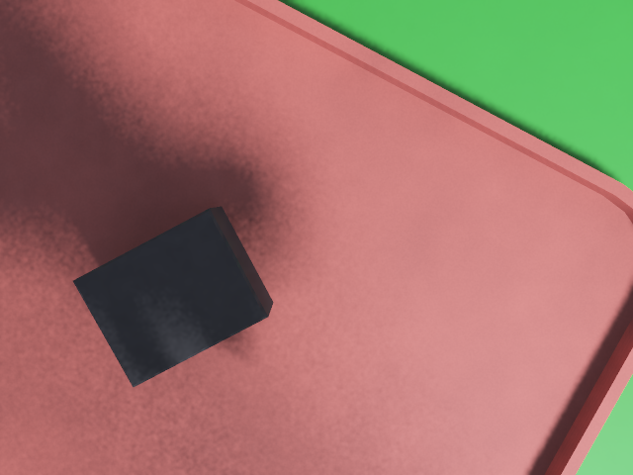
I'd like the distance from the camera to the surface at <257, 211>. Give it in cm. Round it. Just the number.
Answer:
20
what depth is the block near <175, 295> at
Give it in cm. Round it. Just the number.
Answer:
18
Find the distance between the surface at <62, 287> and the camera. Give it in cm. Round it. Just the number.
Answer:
20
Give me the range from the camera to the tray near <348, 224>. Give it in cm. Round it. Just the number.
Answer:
20
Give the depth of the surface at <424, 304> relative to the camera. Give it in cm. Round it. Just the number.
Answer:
21
